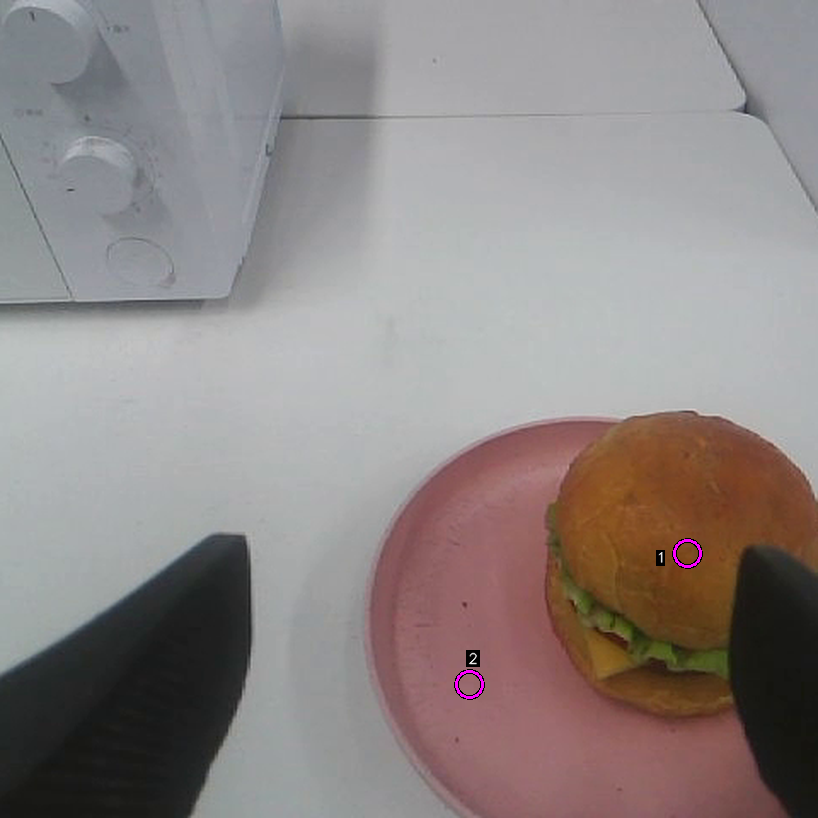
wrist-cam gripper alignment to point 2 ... Left by 1.0 cm; down by 17.5 cm.
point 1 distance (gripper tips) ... 19.4 cm.
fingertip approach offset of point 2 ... 18.8 cm.
